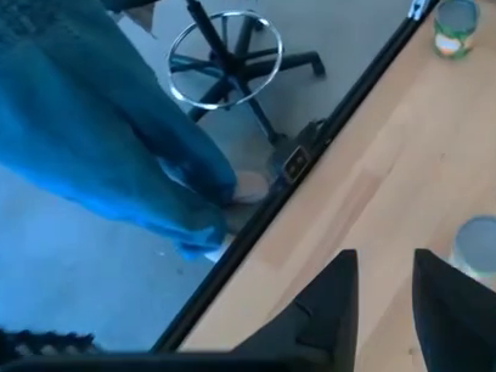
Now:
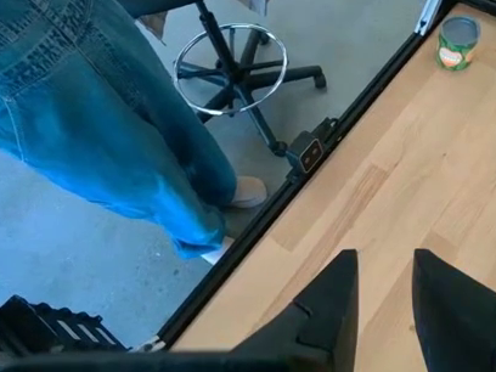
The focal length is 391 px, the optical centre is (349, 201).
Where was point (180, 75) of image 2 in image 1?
[174, 69]
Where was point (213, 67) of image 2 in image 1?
[207, 59]
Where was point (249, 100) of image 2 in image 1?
[246, 91]
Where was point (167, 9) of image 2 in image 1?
[152, 0]
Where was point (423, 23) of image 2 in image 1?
[417, 6]
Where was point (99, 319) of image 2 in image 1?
[90, 338]
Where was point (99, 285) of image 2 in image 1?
[104, 288]
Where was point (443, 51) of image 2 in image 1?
[439, 38]
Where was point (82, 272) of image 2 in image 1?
[86, 276]
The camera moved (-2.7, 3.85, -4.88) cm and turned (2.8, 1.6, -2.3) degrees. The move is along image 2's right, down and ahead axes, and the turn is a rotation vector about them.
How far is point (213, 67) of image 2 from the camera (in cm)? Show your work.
In image 1: (207, 59)
Lens distortion: small
Without the rotation = (207, 59) rotated by (-2.8, -1.6, 2.3) degrees = (202, 73)
Disparity in x = 202 - 213 = -11 px
Pixels from centre = 202 - 349 = -147 px
Depth = (focal length × move right - pixels from centre × move ahead) / disparity = (391 × (-2.7) - (-147) × (-4.88)) / (-11) = (-1055.7 - 717.36) / (-11) = -1773.06 / (-11) = 161.2 cm
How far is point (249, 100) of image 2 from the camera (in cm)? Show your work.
In image 1: (246, 91)
Lens distortion: small
Without the rotation = (246, 91) rotated by (-2.8, -1.6, 2.3) degrees = (240, 106)
Disparity in x = 240 - 249 = -9 px, too small to triangulate
Depth by eye ≈ 156.9 cm
